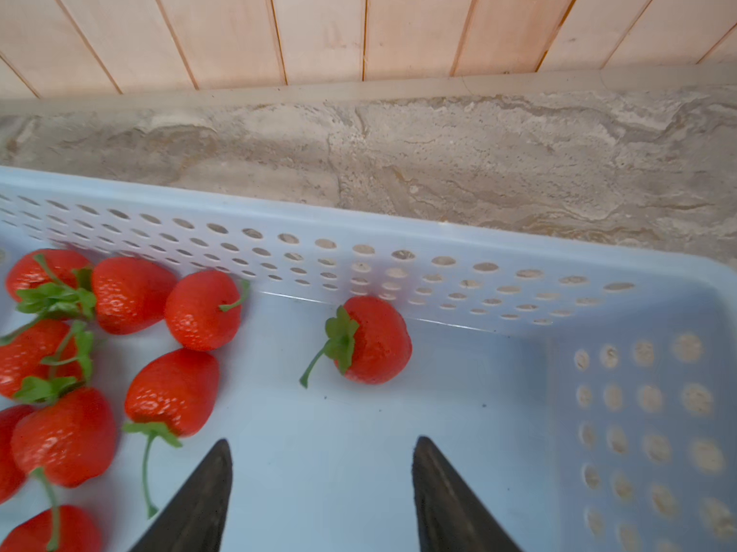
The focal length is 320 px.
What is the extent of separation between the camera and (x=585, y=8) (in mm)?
235

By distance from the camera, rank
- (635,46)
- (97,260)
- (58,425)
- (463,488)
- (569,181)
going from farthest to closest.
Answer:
(635,46), (569,181), (97,260), (58,425), (463,488)

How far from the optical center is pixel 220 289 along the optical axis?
15.7cm

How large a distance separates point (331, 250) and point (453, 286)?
0.183ft

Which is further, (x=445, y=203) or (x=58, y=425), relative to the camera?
(x=445, y=203)

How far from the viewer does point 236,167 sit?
8.63 inches

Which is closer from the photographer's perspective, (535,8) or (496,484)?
(496,484)

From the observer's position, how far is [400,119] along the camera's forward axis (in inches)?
9.31

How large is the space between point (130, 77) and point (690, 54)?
432mm

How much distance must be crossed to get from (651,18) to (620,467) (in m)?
0.267

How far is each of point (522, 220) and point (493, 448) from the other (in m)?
0.124

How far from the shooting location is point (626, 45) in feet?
0.848

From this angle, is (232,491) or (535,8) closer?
(232,491)

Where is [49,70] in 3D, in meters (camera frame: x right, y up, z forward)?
(-0.273, 0.165, 0.241)

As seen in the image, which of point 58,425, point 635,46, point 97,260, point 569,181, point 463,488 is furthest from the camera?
point 635,46

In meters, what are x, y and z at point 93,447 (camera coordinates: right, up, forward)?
(-0.130, -0.076, 0.137)

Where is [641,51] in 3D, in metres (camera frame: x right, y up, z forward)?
(0.195, 0.152, 0.263)

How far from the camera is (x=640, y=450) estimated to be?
14.0cm

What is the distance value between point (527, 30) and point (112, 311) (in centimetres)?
31.4

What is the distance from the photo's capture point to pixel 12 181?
0.113 metres

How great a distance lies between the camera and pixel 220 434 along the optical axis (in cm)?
16.3

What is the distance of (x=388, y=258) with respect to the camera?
5.29 inches

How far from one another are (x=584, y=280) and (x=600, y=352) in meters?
0.053
